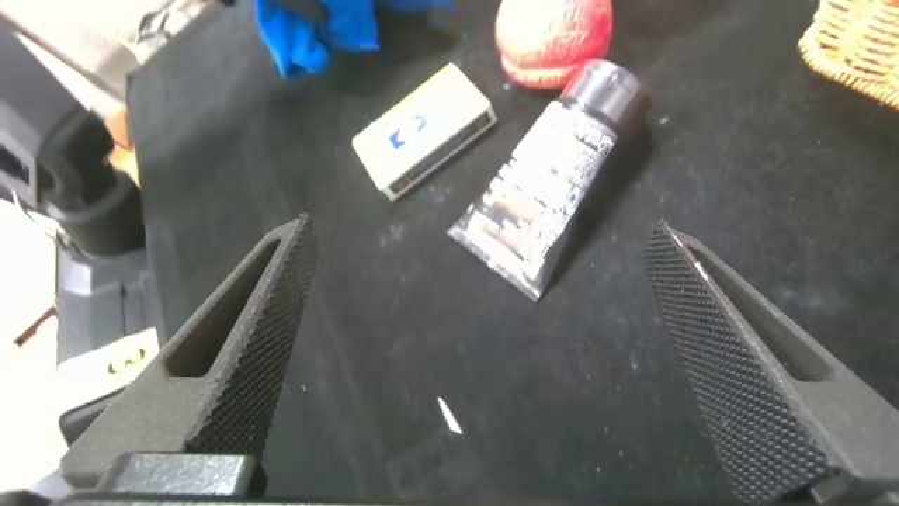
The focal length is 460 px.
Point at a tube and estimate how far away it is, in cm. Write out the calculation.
Location: (552, 201)
Endpoints: (490, 269), (639, 81)
Apparent size = √((639 − 490)² + (269 − 81)²) = 240 px
Actual size ≈ 12.9 cm
Distance = focal length × actual size / apparent size = 460 × 12.9 / 240 = 24.7 cm
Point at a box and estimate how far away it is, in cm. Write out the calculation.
Location: (420, 127)
Endpoints: (368, 173), (477, 89)
Apparent size = √((477 − 368)² + (173 − 89)²) = 138 px
Actual size ≈ 9.8 cm
Distance = focal length × actual size / apparent size = 460 × 9.8 / 138 = 32.7 cm
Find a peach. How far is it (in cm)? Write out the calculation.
Location: (554, 34)
Endpoints: (496, 44), (608, 44)
Apparent size = 608 − 496 = 112 px
Actual size ≈ 6.8 cm
Distance = focal length × actual size / apparent size = 460 × 6.8 / 112 = 27.9 cm
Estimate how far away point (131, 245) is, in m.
0.512
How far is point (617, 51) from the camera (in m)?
0.304
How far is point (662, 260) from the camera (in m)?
0.120
